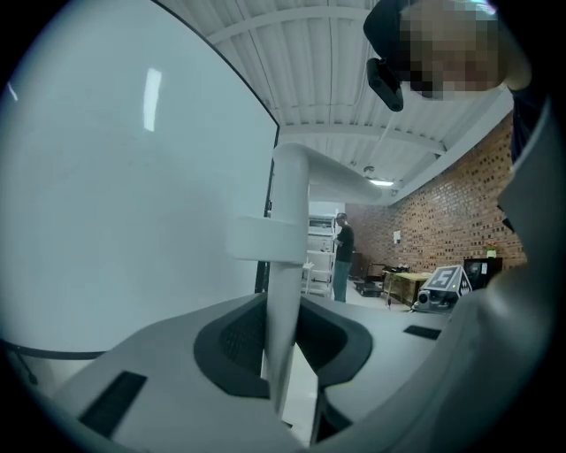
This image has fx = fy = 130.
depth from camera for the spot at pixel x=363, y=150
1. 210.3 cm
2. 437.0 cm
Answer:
1. 210.3 cm
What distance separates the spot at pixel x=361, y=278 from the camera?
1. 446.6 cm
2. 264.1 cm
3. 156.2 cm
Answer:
1. 446.6 cm
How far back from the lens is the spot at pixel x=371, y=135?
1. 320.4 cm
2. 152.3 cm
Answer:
2. 152.3 cm
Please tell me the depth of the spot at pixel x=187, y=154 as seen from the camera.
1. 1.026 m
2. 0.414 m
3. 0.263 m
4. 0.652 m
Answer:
3. 0.263 m
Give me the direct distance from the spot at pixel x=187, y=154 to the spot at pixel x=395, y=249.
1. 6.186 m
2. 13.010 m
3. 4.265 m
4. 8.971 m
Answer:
3. 4.265 m
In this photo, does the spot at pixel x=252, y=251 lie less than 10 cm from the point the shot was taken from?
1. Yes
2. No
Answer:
1. Yes
